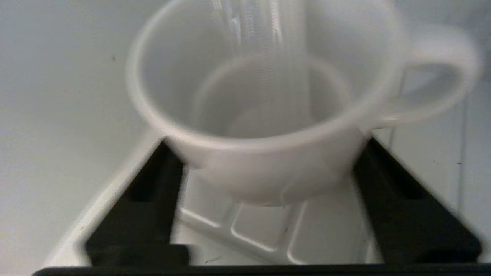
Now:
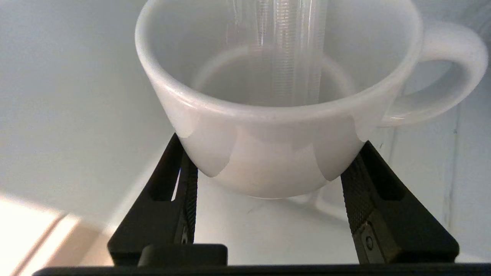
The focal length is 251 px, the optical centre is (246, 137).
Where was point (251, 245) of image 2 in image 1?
out of view
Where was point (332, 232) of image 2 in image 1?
out of view
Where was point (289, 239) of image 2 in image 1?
out of view
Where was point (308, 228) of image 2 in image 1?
out of view
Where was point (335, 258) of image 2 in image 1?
out of view
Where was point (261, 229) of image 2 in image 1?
out of view
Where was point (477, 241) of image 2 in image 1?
out of view
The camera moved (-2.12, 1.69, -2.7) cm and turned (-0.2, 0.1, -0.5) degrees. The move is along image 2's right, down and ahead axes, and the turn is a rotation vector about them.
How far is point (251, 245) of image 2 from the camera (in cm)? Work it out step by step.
Same point in image 1: out of view, so can't triangulate
Depth ~ 14.7 cm
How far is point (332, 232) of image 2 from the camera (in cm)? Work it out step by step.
Same point in image 1: out of view, so can't triangulate
Depth ~ 14.2 cm
